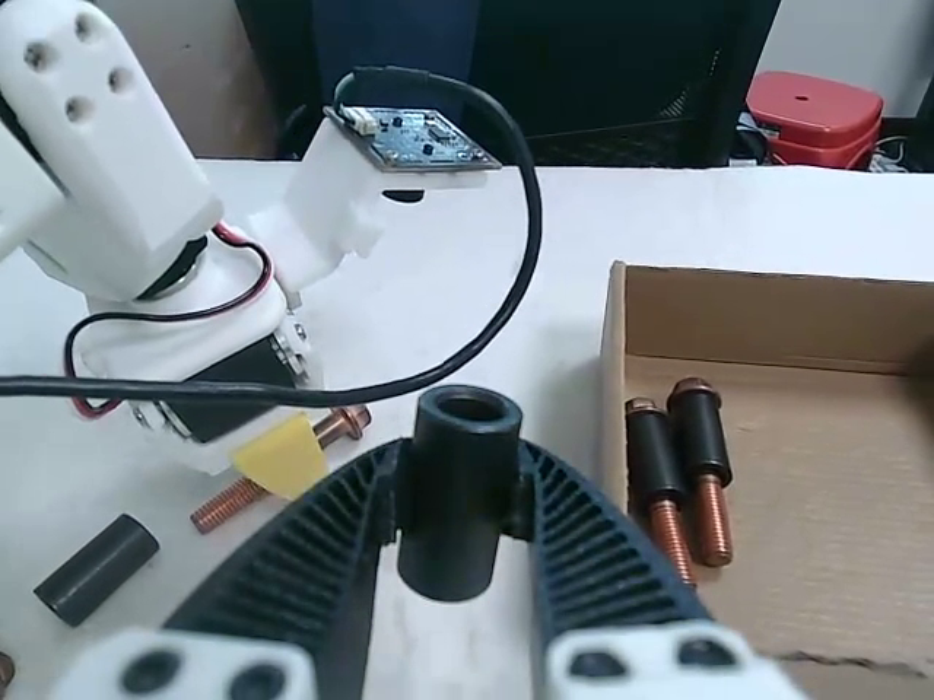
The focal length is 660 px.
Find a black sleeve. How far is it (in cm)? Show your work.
Pixel: (463, 495)
Edges: (464, 385), (464, 601)
Span in the image = 601 - 385 = 216 px
True span ≈ 4.4 cm
Depth = focal length × true span / span in the image = 660 × 4.4 / 216 = 13.4 cm
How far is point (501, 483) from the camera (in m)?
0.127
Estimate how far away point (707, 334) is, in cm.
30.5
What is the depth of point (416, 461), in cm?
12.9
